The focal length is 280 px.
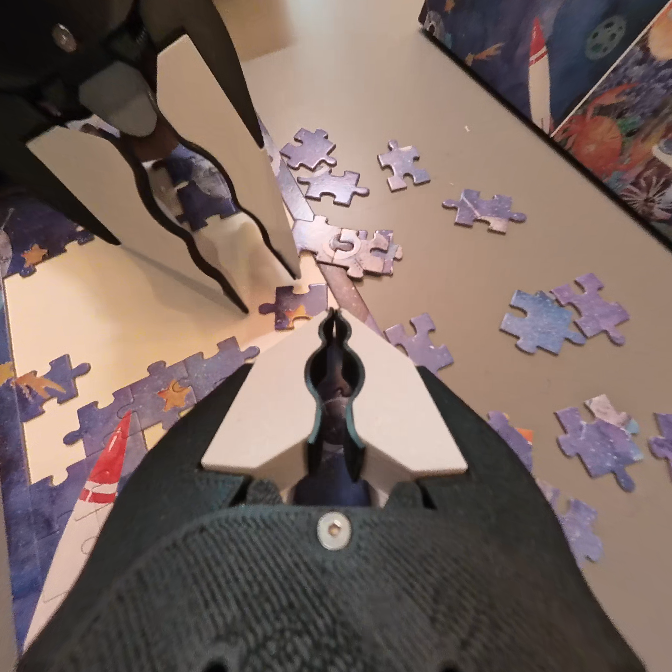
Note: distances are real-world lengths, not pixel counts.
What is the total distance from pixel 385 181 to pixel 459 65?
0.123 metres

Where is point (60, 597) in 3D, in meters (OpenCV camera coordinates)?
(-0.130, 0.123, 0.132)

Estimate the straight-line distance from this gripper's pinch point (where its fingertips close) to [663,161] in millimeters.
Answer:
196

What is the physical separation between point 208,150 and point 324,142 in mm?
115

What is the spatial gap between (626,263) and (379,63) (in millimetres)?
228

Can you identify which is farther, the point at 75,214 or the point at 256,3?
the point at 256,3

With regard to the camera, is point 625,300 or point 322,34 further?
point 322,34

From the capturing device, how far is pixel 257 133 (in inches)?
4.76

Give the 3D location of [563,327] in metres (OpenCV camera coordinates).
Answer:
(0.125, -0.005, 0.154)

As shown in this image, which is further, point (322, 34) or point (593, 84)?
point (322, 34)

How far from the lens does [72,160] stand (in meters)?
0.107

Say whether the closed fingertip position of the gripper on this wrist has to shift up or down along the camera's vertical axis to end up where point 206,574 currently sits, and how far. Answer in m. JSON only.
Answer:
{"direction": "down", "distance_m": 0.052}

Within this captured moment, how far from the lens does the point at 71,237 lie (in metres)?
0.191

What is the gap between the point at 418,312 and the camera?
16.4 cm

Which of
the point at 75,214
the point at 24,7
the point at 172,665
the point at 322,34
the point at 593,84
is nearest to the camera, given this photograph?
the point at 172,665

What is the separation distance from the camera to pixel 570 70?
17.0cm

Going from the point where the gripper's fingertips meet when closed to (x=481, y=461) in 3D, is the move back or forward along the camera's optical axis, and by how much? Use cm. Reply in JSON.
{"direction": "back", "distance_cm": 8.7}

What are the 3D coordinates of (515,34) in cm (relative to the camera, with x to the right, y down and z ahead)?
(11.7, -19.7, 18.4)

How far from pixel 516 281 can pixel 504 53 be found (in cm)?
16.3

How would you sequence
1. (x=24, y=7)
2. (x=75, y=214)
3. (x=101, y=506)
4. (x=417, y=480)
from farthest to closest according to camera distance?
(x=101, y=506)
(x=75, y=214)
(x=24, y=7)
(x=417, y=480)

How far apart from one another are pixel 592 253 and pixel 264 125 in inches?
9.36

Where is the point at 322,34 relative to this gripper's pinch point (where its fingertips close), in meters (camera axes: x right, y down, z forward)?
(-0.011, -0.241, 0.086)

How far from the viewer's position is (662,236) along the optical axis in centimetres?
16.7

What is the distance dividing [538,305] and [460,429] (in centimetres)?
12.6

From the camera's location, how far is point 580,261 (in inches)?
6.54

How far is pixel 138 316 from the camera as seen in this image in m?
0.173

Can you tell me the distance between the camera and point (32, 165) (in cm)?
10.4
